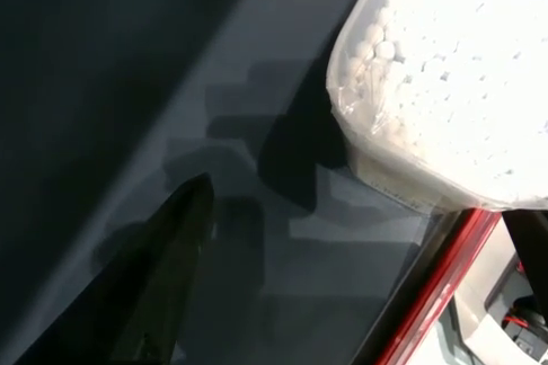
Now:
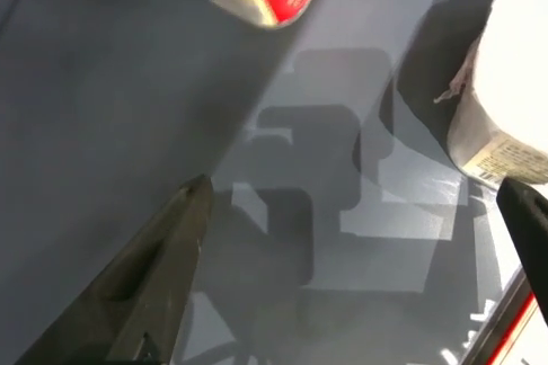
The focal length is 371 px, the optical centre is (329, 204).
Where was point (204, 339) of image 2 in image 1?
hidden
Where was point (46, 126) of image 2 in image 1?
out of view
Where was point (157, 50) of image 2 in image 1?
out of view
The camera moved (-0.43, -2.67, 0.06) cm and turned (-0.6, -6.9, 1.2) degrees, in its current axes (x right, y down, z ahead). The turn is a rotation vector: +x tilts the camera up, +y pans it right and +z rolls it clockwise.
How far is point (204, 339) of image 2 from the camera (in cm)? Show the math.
In image 1: hidden, so can't triangulate
Estimated depth ≈ 17.3 cm
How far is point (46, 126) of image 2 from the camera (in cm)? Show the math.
In image 1: out of view, so can't triangulate
Estimated depth ≈ 20.4 cm
